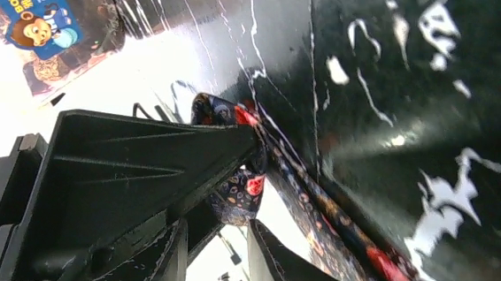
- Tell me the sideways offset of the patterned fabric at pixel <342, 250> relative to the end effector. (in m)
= right 0.05
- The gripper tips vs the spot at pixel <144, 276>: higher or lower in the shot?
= higher
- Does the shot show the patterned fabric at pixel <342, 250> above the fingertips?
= no
